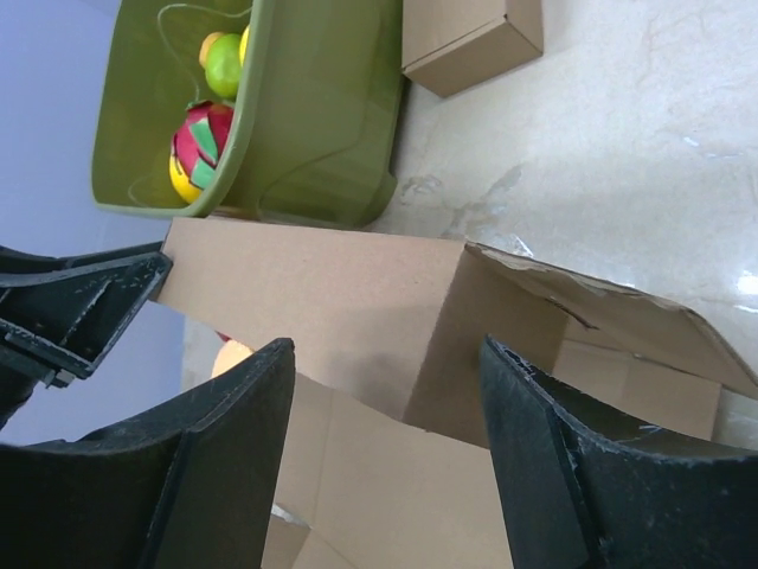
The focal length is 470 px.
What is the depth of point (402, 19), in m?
0.395
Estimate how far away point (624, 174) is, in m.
0.285
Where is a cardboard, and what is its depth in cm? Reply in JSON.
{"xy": [387, 314], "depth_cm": 15.7}
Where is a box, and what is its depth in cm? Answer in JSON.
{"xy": [458, 44], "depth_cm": 32.2}
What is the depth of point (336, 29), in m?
0.340
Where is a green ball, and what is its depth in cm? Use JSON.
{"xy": [222, 64], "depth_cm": 52.3}
